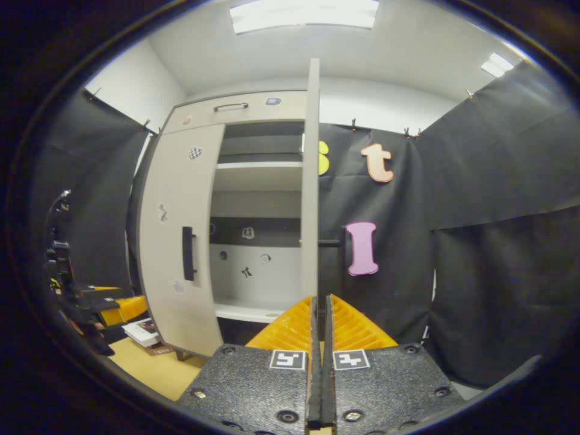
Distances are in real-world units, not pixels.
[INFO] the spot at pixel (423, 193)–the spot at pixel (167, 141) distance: 46.5 inches.
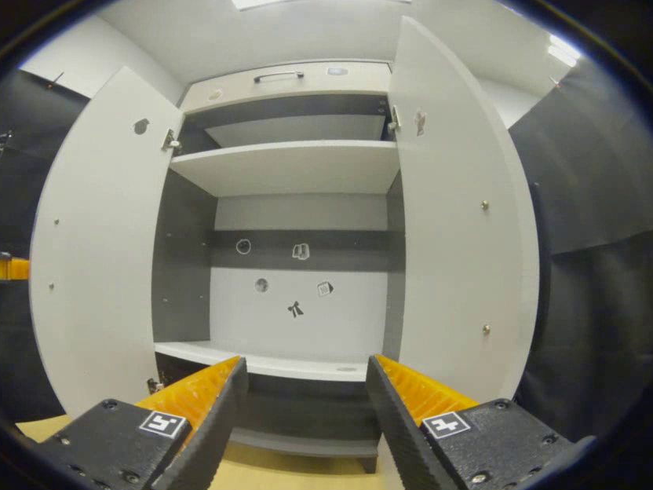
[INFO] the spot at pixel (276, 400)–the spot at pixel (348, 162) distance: 24.5 inches.
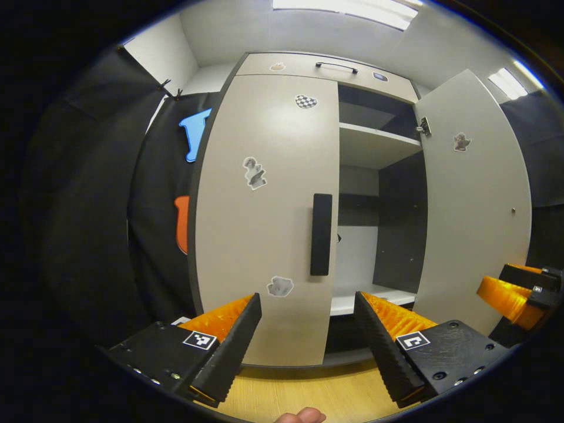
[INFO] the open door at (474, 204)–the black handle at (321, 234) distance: 11.3 inches.
